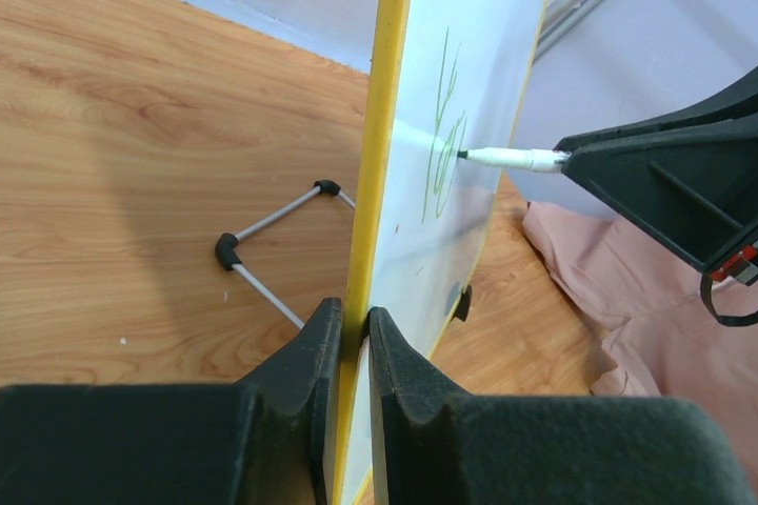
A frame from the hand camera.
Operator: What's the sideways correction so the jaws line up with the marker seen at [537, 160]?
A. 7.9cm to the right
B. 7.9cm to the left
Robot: A
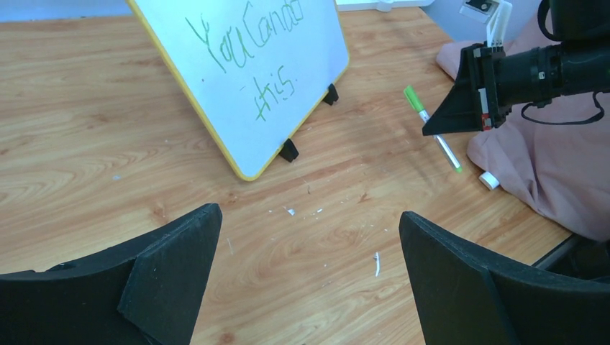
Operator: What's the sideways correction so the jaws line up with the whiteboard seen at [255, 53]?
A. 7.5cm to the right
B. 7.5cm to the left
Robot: B
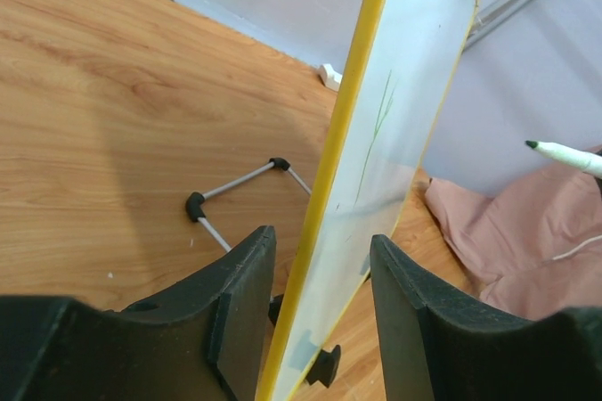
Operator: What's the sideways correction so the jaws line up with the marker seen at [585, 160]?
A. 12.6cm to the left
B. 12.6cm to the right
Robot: B
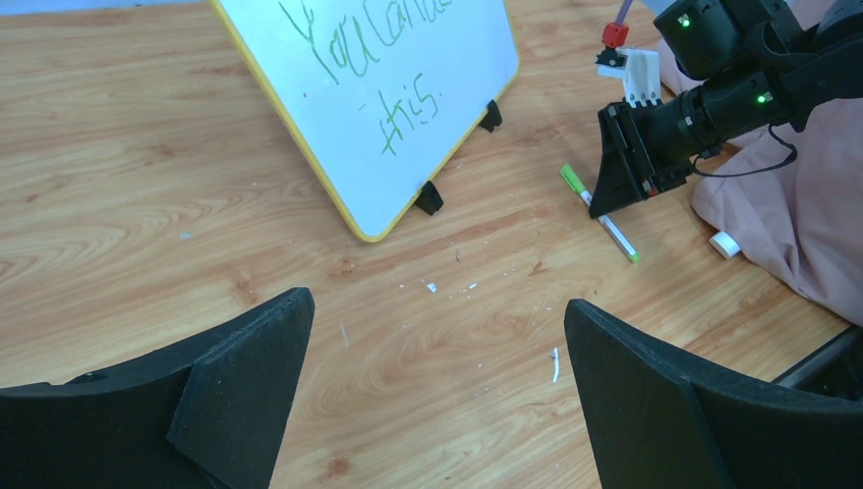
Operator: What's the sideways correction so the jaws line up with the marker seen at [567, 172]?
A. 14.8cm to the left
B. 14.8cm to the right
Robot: B
